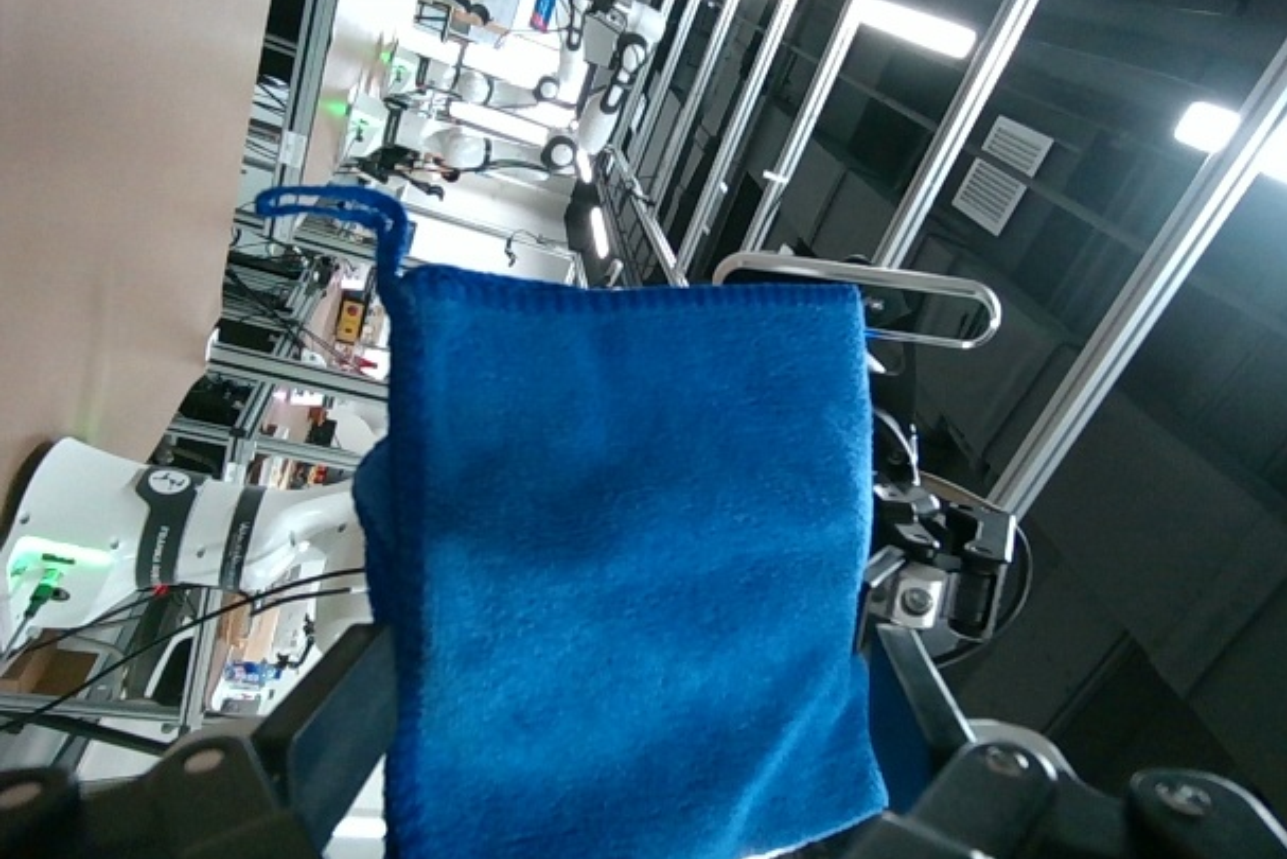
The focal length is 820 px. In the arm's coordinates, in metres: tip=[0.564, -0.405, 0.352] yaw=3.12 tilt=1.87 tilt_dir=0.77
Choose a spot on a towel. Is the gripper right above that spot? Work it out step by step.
Towel: at (639, 571)
Spot straight below the gripper: (530, 664)
Error right in the picture ≈ 0.006 m
Error up in the picture ≈ -0.019 m (measured in the arm's xy plane; from this camera angle, the point appears above the landing spot)
Picture right, in the arm's axes = (cos(yaw), sin(yaw)) = (cos(3.12), sin(3.12)) = (-1.000, 0.022)
Picture up, in the arm's axes = (-sin(yaw), cos(yaw)) = (-0.022, -1.000)
Move = error right × picture right + error up × picture up = 0.006 × (-1.000, 0.022) + (-0.019) × (-0.022, -1.000) = (-0.006, 0.019) m
New position = tip + move = (0.564, -0.405) + (-0.006, 0.019) = (0.558, -0.386) m
Length of the move = √((-0.006)² + 0.019²) = 0.01992 m
Lined up (within 0.02 m)? 0.01992 < 0.02, so yes
